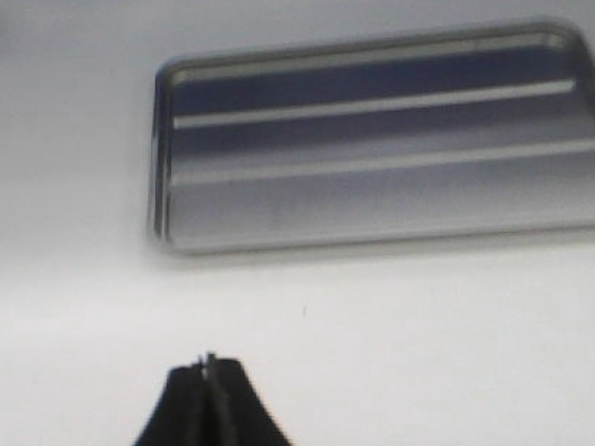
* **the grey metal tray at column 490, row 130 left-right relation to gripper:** right
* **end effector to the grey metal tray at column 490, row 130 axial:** 26 cm
